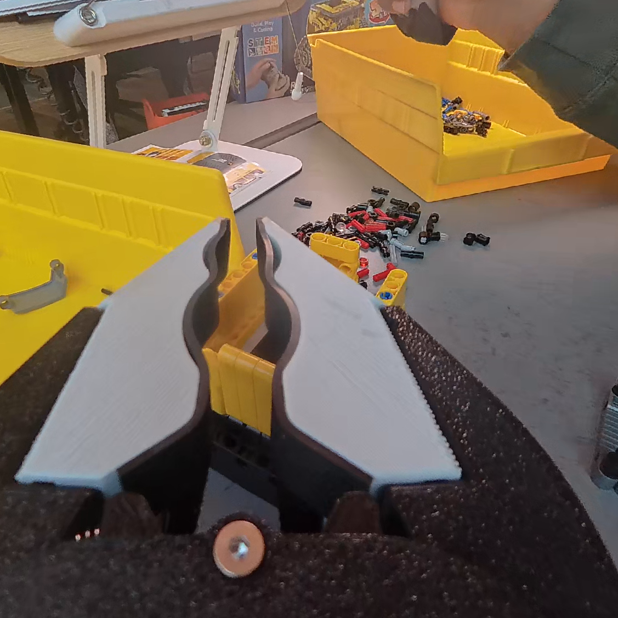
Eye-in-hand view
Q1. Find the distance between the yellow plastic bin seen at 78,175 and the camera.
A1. 25.1 centimetres

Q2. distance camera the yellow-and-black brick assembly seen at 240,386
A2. 16.8 centimetres

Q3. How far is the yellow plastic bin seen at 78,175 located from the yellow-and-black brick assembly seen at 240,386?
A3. 18.2 centimetres

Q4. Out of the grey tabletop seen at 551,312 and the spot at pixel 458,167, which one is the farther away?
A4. The spot at pixel 458,167

